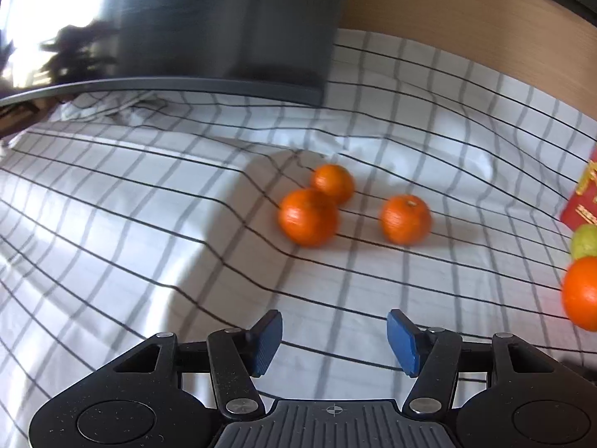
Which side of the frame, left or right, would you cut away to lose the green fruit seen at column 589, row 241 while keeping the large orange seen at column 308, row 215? Right
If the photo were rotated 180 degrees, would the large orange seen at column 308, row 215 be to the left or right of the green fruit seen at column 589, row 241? Right
